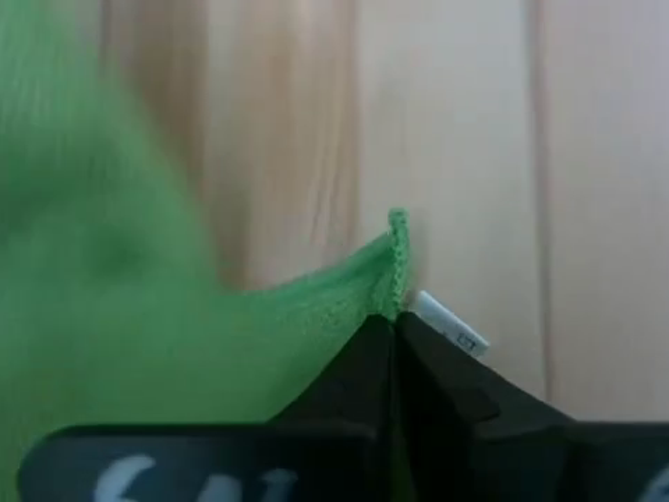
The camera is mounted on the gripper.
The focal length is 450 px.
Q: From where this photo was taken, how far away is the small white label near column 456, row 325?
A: The small white label near column 456, row 325 sits about 4.2 in away.
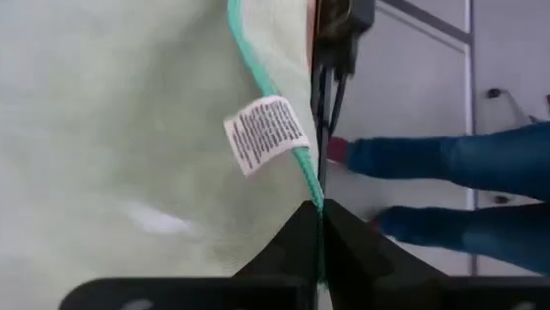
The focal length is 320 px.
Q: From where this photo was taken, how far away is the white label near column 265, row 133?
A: The white label near column 265, row 133 sits about 4.3 in away.
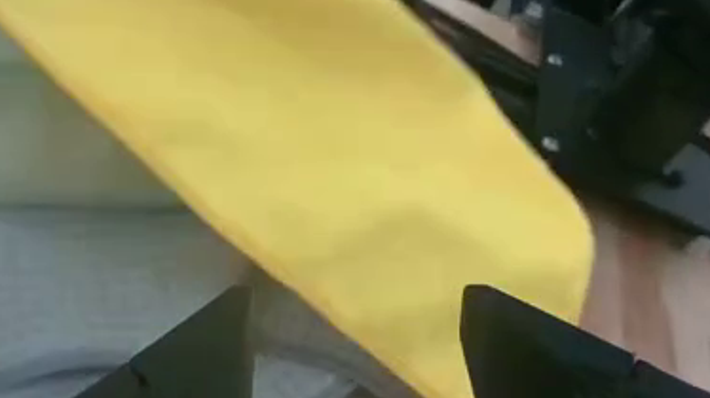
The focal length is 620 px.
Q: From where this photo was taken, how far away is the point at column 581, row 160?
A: The point at column 581, row 160 sits about 14.3 in away.
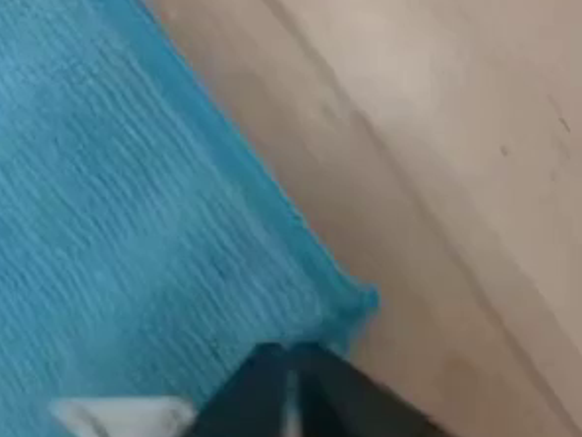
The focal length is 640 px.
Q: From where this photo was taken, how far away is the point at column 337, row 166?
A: The point at column 337, row 166 sits about 4.9 in away.
